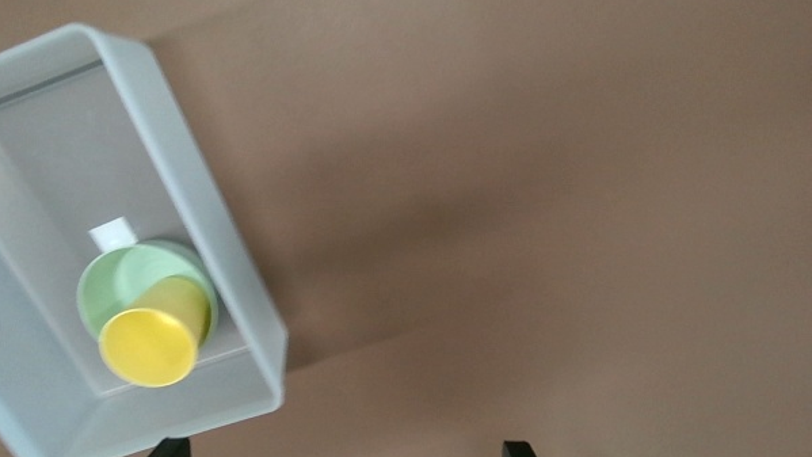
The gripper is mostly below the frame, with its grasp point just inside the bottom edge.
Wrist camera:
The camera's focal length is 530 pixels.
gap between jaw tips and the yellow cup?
33.0 cm
